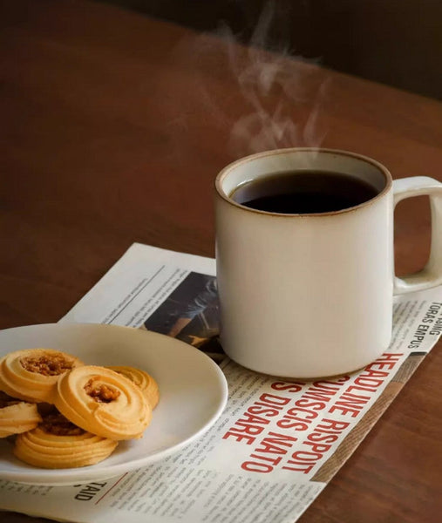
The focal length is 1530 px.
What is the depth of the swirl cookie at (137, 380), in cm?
71.3
